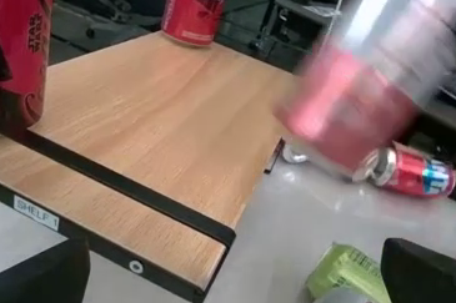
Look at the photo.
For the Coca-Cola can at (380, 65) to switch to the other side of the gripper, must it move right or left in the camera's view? left
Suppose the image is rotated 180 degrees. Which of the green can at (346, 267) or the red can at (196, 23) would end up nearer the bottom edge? the red can
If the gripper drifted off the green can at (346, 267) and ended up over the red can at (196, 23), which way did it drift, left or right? left
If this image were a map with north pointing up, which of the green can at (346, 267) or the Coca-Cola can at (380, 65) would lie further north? the Coca-Cola can
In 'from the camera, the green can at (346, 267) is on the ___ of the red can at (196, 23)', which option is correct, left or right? right
